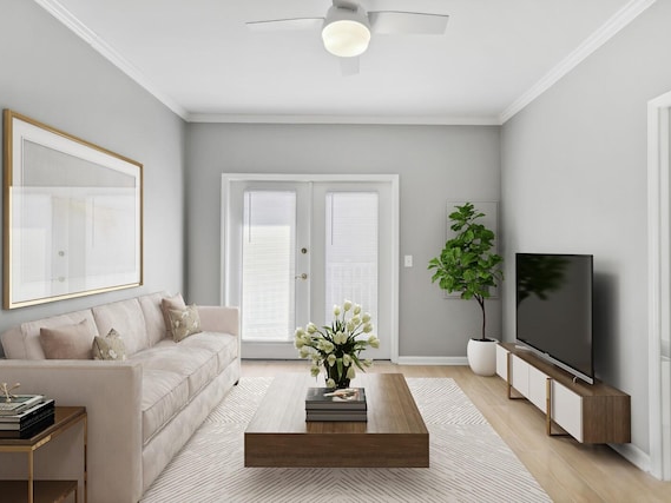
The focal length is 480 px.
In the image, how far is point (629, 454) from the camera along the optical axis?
9.21 feet

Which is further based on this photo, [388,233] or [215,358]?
[388,233]

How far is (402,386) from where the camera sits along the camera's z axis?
321cm

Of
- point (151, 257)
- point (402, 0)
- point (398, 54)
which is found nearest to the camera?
point (402, 0)

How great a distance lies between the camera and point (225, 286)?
5286mm

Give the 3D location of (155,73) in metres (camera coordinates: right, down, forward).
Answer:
(-1.50, -1.48, 4.03)

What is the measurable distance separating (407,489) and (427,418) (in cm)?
110

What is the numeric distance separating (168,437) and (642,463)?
2693mm

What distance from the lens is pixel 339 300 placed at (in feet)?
17.5

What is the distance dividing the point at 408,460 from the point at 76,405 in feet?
5.25

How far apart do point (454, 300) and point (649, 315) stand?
2682 millimetres

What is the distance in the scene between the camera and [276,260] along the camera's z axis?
5318 millimetres

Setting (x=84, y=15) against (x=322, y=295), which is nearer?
(x=84, y=15)

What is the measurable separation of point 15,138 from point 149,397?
1541 millimetres

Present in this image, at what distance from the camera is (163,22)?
3.11 metres

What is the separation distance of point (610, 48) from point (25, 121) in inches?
138

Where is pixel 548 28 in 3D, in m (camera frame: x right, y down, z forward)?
(1.40, -1.46, 3.09)

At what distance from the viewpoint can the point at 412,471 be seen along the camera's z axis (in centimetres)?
269

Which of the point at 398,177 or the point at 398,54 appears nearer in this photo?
the point at 398,54

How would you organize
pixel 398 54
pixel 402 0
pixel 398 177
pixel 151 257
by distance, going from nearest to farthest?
1. pixel 402 0
2. pixel 398 54
3. pixel 151 257
4. pixel 398 177

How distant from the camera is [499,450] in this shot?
295 centimetres

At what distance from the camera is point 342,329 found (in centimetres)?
285

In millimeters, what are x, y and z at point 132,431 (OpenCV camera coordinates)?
(-944, 842, 2262)
